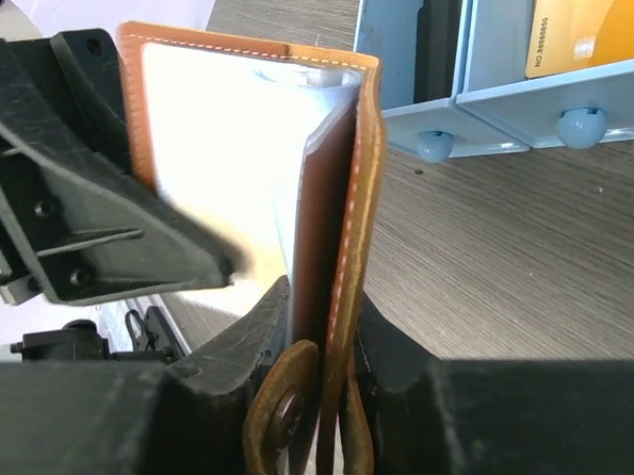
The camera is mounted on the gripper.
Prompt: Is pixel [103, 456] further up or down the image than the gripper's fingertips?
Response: down

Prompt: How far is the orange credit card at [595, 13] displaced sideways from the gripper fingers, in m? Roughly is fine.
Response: right: 0.13 meters

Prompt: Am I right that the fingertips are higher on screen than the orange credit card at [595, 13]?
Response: no

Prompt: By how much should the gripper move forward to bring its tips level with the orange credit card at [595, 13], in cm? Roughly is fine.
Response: 13 centimeters

